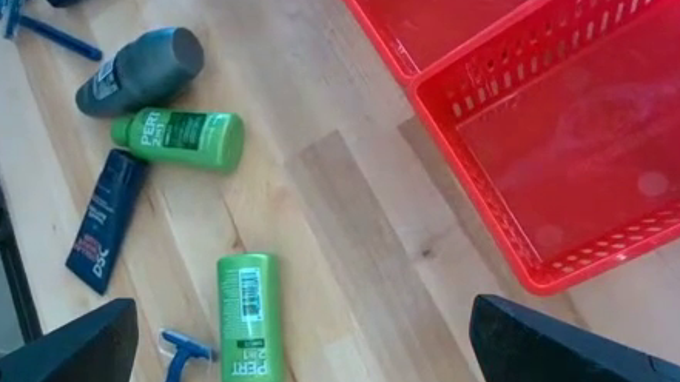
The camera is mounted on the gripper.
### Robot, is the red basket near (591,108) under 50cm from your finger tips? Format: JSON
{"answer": true}

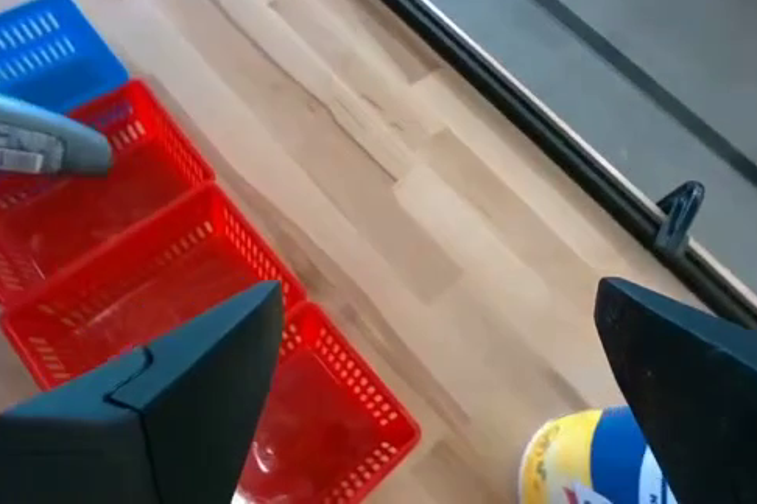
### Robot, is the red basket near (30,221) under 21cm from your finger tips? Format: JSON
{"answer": false}

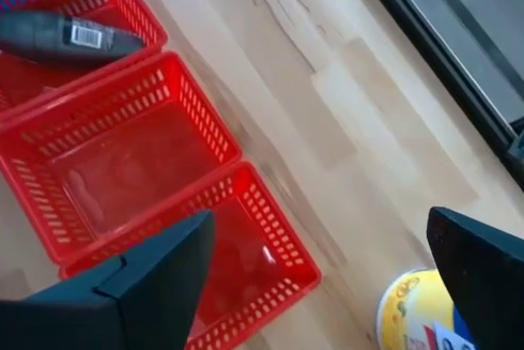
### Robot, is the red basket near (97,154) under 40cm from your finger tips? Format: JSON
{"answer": true}

